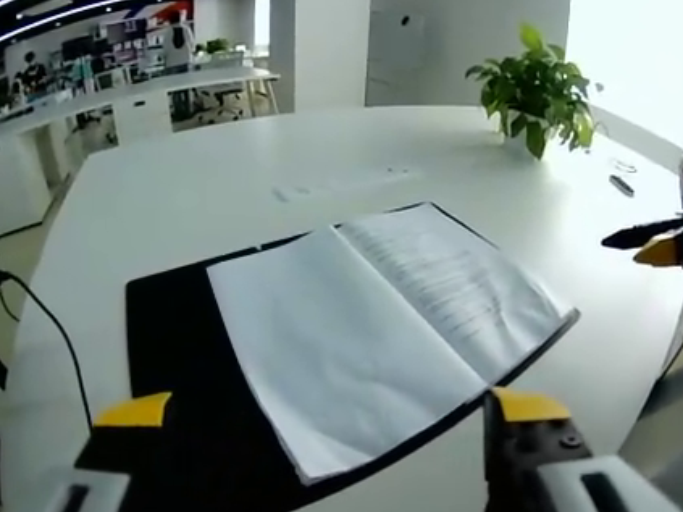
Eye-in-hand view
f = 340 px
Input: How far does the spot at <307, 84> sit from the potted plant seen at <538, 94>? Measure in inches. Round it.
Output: I'd say 94in.
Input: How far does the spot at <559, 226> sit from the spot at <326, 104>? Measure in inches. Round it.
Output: I'd say 108in.
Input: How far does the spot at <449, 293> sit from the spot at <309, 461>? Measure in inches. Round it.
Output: I'd say 9in.
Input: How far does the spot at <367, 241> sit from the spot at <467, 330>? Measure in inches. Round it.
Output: I'd say 7in.
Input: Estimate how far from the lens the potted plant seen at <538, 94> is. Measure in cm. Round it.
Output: Roughly 71cm.
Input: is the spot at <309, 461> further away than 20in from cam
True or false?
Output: False
